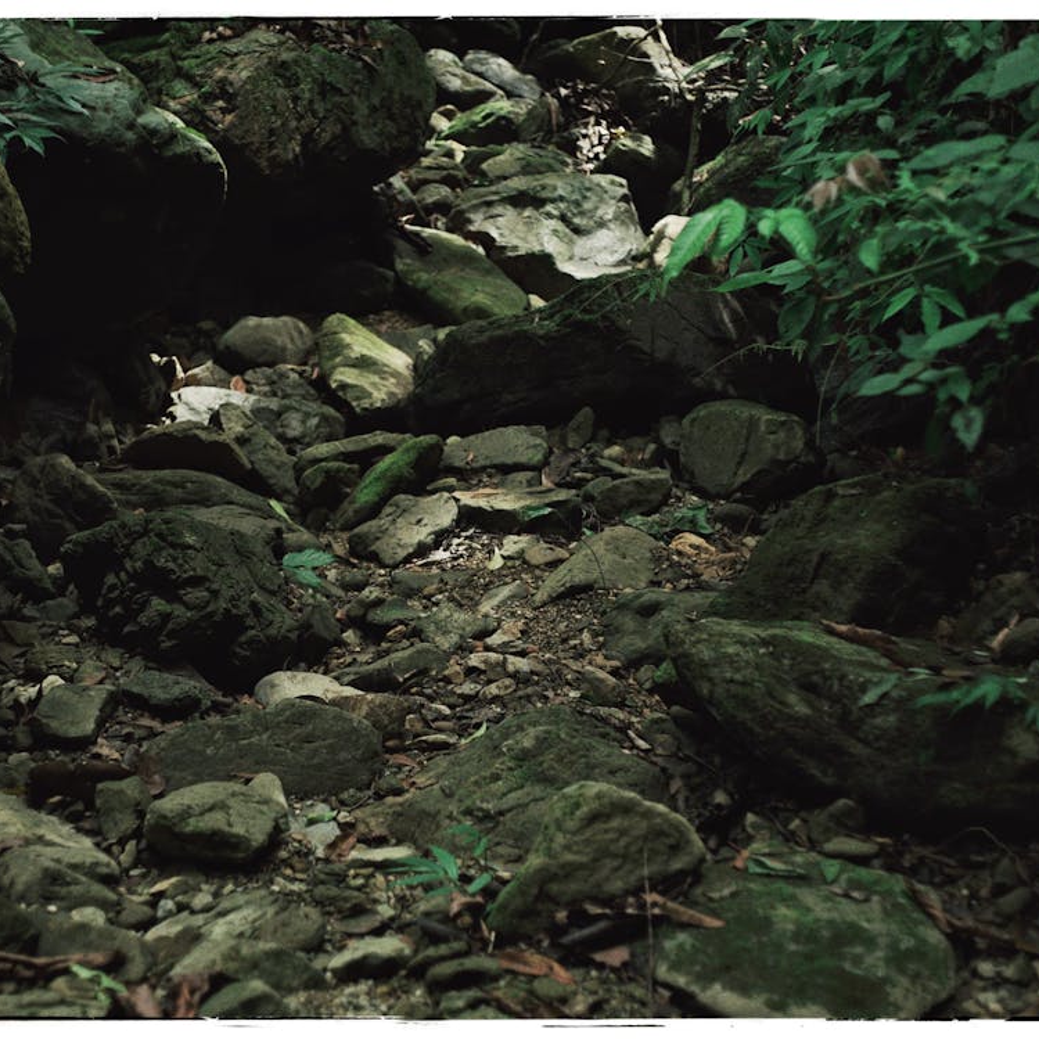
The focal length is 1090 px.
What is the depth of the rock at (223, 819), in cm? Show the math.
Edges: (142, 826), (283, 826)
Actual span: about 31.0 cm
Span in the image = 283 - 142 = 141 px
Depth = focal length * actual span / span in the image = 1090 * 31.0 / 141 = 239.6 cm
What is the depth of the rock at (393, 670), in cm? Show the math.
Edges: (347, 685), (448, 650)
Actual span: about 32.8 cm
Span in the image = sqrt((448 - 347)^2 + (685 - 650)^2) = 107 px
Depth = focal length * actual span / span in the image = 1090 * 32.8 / 107 = 334.1 cm
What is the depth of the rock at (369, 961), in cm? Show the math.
Edges: (327, 963), (414, 953)
Actual span: about 15.9 cm
Span in the image = sqrt((414 - 327)^2 + (963 - 953)^2) = 88 px
Depth = focal length * actual span / span in the image = 1090 * 15.9 / 88 = 196.9 cm
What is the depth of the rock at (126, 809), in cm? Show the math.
Edges: (121, 779), (121, 841)
Actual span: about 14.6 cm
Span in the image = 841 - 779 = 62 px
Depth = focal length * actual span / span in the image = 1090 * 14.6 / 62 = 256.7 cm
